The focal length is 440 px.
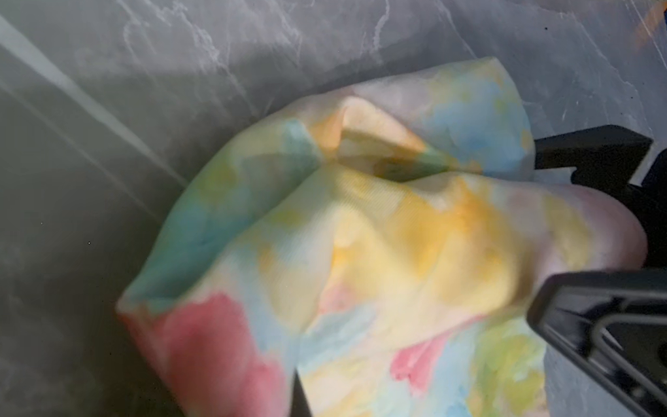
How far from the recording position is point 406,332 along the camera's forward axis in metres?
0.119

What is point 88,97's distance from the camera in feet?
0.297

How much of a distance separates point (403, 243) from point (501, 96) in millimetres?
95

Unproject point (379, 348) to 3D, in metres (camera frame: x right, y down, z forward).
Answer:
(0.010, 0.031, 0.118)

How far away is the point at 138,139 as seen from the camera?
10.0 cm

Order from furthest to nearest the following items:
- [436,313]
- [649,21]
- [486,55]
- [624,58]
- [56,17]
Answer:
[649,21] > [624,58] > [486,55] > [436,313] > [56,17]

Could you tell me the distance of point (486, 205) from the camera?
133 mm

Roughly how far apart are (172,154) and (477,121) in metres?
0.111

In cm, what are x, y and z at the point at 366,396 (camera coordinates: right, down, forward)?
(0.7, 4.4, 12.6)

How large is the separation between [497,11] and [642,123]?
263mm

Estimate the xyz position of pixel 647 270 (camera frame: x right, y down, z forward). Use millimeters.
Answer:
(75, 12, 126)

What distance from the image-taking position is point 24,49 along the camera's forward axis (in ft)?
0.264

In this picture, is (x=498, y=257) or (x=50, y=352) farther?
(x=498, y=257)

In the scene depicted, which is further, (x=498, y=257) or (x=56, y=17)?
(x=498, y=257)

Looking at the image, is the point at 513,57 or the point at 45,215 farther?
the point at 513,57

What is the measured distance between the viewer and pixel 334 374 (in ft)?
0.377

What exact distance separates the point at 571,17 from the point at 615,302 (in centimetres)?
26.6

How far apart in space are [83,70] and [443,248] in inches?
3.76

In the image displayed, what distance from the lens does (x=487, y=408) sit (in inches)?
6.45

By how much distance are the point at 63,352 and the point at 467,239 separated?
10.0 centimetres

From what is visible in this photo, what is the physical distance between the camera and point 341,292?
104 mm

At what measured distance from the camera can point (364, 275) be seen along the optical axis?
0.105 m

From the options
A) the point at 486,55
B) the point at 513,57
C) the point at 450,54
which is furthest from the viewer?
the point at 513,57
